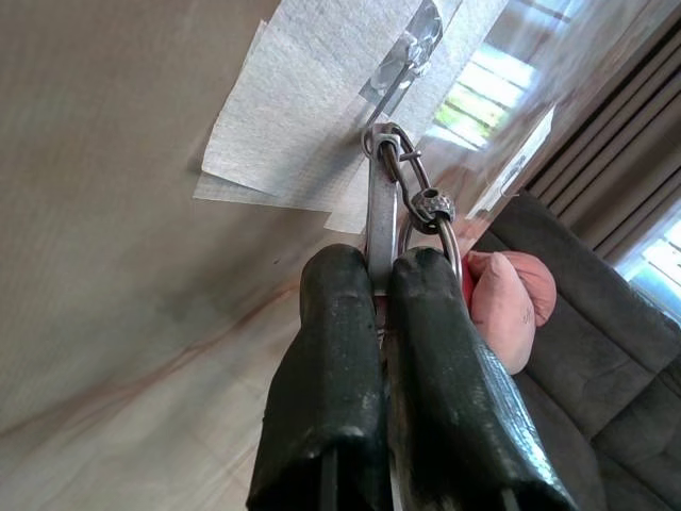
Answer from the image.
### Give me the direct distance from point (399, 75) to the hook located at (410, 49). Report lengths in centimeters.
0.6 cm.

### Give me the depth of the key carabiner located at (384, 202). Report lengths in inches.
4.0 in.

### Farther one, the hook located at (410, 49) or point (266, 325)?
Point (266, 325).

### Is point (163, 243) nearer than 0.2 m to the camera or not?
Yes.

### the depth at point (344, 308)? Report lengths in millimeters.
76 mm.

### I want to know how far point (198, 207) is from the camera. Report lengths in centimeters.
8.0 cm.

